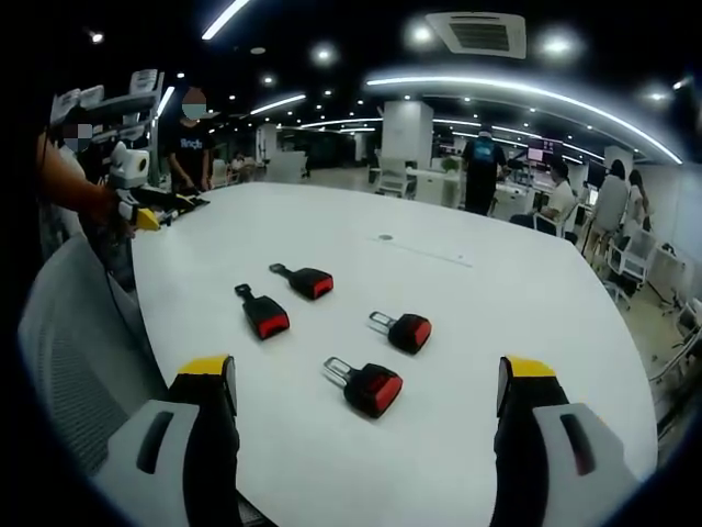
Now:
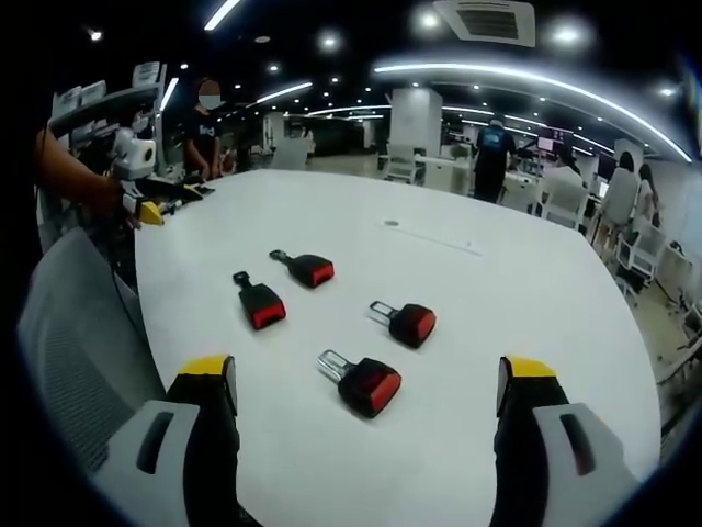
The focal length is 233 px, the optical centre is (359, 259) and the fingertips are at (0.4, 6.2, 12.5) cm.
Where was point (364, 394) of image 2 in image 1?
[370, 395]
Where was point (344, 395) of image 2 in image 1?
[350, 398]
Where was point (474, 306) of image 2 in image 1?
[467, 315]
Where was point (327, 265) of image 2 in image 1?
[326, 278]
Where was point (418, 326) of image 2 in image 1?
[415, 334]
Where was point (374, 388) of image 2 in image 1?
[378, 390]
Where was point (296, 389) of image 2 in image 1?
[303, 394]
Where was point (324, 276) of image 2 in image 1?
[324, 288]
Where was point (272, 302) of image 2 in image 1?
[276, 313]
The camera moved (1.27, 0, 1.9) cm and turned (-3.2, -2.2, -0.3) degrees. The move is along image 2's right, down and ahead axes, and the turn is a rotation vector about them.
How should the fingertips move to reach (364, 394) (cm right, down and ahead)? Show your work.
Match in image 1: (370, 395)
Lens distortion: too large to triangulate
Depth ≈ 18.2 cm
Right of the camera ≈ 0.5 cm
Down from the camera ≈ 12.0 cm
From the fingertips = (right, down, depth) − fingertips = (0.5, 12.0, 18.2) − (0.4, 6.2, 12.5) = (0.1, 5.8, 5.7) cm
Is that point where the fingertips would close? no
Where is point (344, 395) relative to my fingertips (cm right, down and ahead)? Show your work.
Match in image 1: (350, 398)
Lens distortion: too large to triangulate
Depth ≈ 19.5 cm
Right of the camera ≈ -1.4 cm
Down from the camera ≈ 13.0 cm
From the fingertips = (right, down, depth) − fingertips = (-1.4, 13.0, 19.5) − (0.4, 6.2, 12.5) = (-1.8, 6.8, 7.0) cm
Is that point where the fingertips would close? no
